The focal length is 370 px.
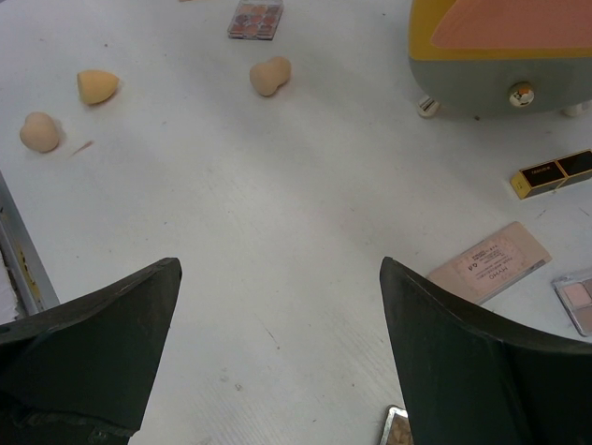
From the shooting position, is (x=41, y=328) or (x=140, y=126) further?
(x=140, y=126)

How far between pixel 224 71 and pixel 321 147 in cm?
18.6

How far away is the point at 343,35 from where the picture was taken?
0.49m

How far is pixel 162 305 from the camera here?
0.13 metres

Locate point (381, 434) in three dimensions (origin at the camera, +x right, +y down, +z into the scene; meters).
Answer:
(0.069, 0.171, 0.291)

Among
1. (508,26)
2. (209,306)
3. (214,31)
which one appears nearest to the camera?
(508,26)

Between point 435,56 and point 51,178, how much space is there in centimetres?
45.4

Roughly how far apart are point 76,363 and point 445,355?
0.09 meters

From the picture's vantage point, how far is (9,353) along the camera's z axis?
0.202 feet

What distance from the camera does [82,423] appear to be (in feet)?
0.27

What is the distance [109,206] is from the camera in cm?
42.1

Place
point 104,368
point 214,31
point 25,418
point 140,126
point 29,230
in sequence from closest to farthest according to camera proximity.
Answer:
point 25,418, point 104,368, point 29,230, point 140,126, point 214,31

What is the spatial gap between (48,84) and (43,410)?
0.60 meters

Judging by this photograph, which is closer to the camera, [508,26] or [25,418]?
[25,418]

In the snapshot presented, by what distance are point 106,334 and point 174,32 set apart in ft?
1.84

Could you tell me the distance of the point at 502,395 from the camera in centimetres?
6.4

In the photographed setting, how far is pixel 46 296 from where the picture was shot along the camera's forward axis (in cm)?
38.3

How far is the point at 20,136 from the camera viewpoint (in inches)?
17.55

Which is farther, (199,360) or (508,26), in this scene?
(199,360)

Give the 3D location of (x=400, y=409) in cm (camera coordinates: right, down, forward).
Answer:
(8.5, 15.1, 29.2)

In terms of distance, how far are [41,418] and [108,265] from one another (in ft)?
1.15

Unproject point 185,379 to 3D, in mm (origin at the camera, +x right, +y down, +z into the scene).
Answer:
(-100, 143, 328)

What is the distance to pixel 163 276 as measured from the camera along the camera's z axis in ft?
0.43
